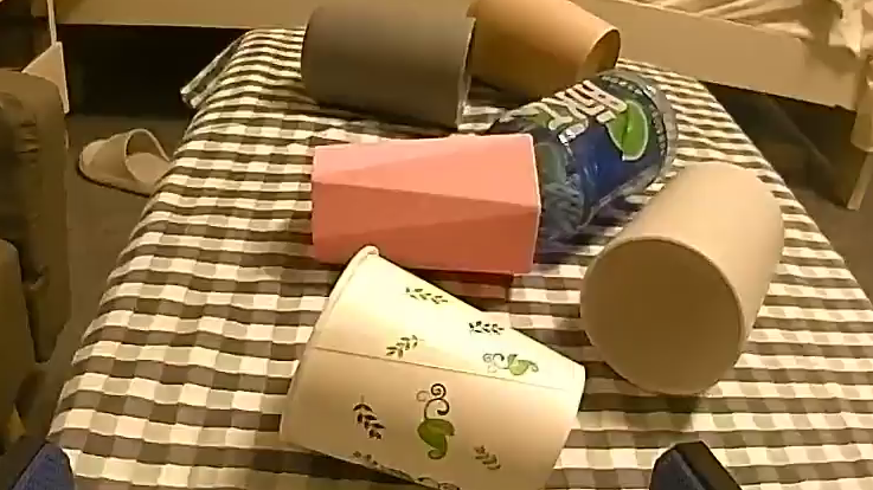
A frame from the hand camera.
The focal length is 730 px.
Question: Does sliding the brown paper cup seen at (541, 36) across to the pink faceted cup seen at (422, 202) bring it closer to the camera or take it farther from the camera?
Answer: Closer

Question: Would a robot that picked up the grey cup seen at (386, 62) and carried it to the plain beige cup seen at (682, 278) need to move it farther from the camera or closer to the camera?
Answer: Closer

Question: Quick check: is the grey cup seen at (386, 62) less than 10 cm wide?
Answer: Yep

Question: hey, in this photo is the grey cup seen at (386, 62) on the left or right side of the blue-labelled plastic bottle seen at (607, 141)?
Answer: Left

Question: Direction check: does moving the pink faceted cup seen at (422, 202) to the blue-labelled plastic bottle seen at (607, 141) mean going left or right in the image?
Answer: Right

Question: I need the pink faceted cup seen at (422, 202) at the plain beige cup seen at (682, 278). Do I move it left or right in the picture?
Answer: Right

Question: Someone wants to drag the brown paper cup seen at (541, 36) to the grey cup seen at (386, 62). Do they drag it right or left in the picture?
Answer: Left

